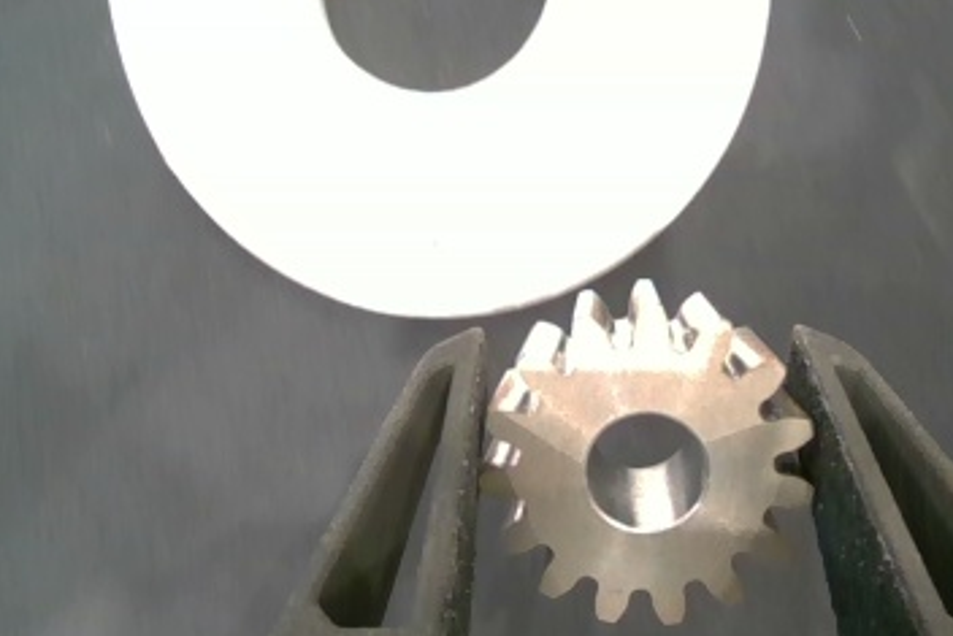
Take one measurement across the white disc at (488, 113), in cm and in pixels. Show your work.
True span ≈ 12.8 cm
Edges: (142, 113), (743, 113)
Apparent span = 743 - 142 = 601 px
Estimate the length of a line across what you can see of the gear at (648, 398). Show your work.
True span ≈ 3.9 cm
Edges: (648, 282), (648, 594)
Apparent span = 594 - 282 = 312 px
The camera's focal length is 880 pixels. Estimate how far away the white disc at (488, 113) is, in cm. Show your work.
Depth = focal length · true span / apparent span = 880 · 12.8 / 601 = 18.7 cm
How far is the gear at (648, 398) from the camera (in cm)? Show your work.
Depth = focal length · true span / apparent span = 880 · 3.9 / 312 = 11.0 cm
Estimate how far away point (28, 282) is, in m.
0.202
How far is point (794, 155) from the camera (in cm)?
19.0
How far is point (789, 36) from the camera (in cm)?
18.6
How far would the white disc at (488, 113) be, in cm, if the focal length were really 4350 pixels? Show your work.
Depth = focal length · true span / apparent span = 4350 · 12.8 / 601 = 92.6 cm
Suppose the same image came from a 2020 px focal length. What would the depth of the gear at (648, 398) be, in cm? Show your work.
Depth = focal length · true span / apparent span = 2020 · 3.9 / 312 = 25.2 cm
